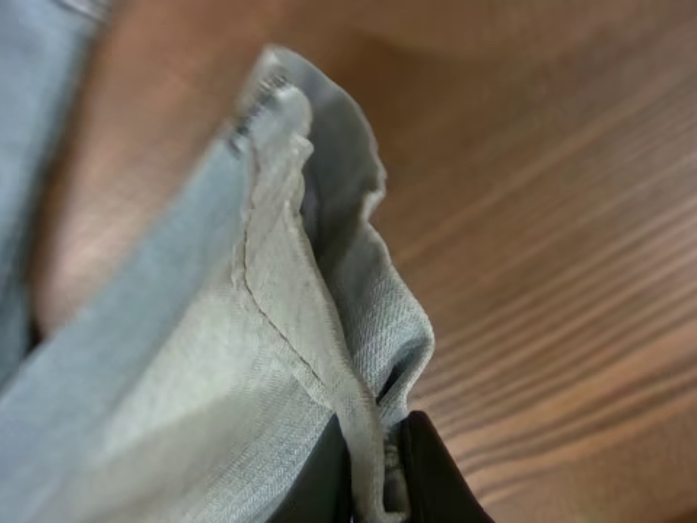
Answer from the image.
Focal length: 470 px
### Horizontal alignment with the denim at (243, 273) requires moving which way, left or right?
Left, judging by the image.

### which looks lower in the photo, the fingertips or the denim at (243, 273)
In the photo, the fingertips appear lower than the denim at (243, 273).

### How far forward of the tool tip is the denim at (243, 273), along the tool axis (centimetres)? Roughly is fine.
Close to 13 cm.

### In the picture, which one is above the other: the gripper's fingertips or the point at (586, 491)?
The gripper's fingertips appear above the point at (586, 491) in the picture.

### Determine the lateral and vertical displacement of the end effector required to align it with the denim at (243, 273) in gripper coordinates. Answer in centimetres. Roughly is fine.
You'd move 7 cm to the left and 3 cm down.

